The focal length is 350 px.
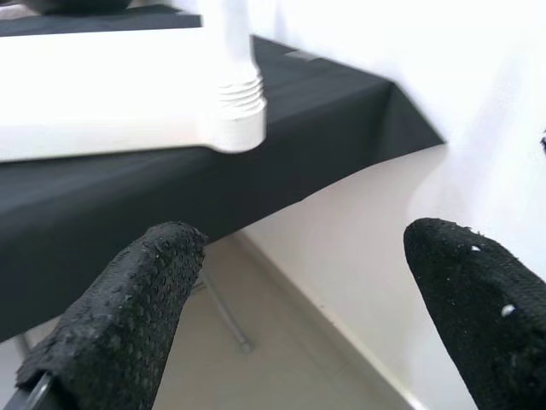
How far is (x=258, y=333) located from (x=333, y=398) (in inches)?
9.05

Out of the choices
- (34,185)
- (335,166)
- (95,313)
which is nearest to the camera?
(95,313)

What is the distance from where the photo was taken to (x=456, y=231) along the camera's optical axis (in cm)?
8.3

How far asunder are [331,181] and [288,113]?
0.101m

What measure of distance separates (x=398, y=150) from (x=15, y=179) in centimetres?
40.7

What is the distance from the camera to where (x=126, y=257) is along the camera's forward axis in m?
0.074

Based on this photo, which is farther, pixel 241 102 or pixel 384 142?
pixel 384 142

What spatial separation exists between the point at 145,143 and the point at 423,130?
0.337 metres

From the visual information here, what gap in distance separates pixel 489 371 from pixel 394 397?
86.1cm

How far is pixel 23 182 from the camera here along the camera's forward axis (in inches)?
10.34

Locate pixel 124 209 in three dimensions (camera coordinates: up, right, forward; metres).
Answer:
(-0.004, -0.117, 0.272)

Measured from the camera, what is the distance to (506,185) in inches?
15.92

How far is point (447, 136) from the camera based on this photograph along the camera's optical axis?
442 millimetres

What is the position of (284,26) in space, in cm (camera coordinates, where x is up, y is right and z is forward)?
(31.7, 1.5, 61.9)

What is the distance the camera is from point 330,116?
381mm

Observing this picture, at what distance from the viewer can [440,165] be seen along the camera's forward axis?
465mm

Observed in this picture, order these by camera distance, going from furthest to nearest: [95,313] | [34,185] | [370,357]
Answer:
[370,357] → [34,185] → [95,313]

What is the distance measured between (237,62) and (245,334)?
0.757 metres

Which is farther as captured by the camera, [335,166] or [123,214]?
[335,166]

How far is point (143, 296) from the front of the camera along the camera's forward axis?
6.5 cm

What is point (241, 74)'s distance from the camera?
26.5 cm

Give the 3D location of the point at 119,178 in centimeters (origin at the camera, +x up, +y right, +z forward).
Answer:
(2.1, -12.1, 27.2)
